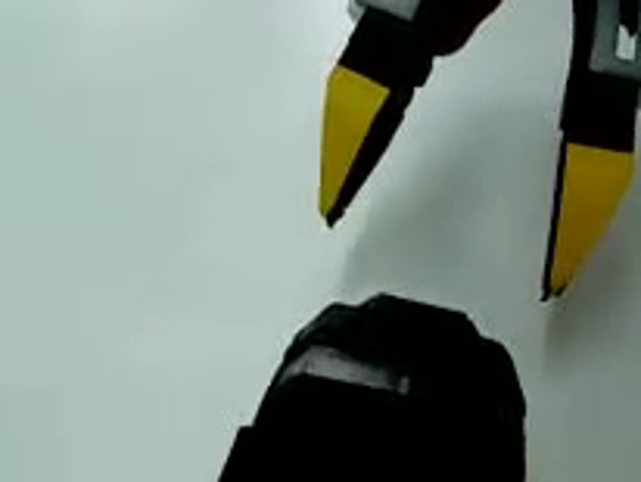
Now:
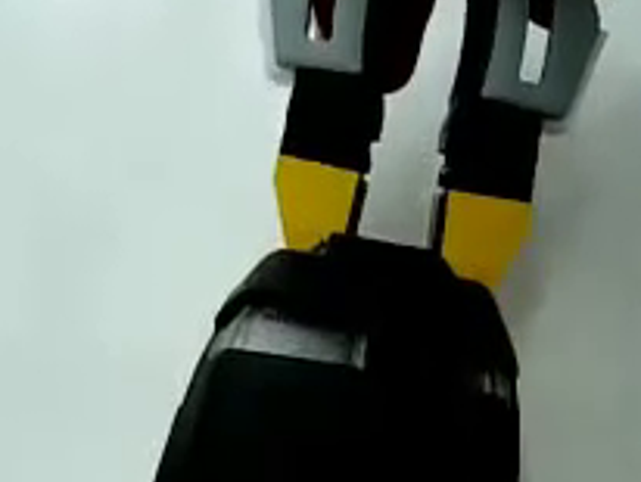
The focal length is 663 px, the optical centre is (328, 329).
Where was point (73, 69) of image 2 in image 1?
[131, 95]
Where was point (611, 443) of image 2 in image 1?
[615, 481]
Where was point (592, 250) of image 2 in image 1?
[610, 303]
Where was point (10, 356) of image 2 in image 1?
[61, 359]
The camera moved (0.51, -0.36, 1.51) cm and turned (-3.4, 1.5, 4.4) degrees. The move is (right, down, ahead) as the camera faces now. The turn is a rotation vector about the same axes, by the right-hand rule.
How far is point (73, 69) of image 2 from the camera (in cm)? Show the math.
Same point in image 1: (131, 95)
Lens distortion: too large to triangulate
Depth by eye ~ 27.7 cm
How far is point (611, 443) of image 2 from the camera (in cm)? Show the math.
Same point in image 1: (615, 481)
Lens distortion: too large to triangulate
Depth by eye ~ 17.0 cm
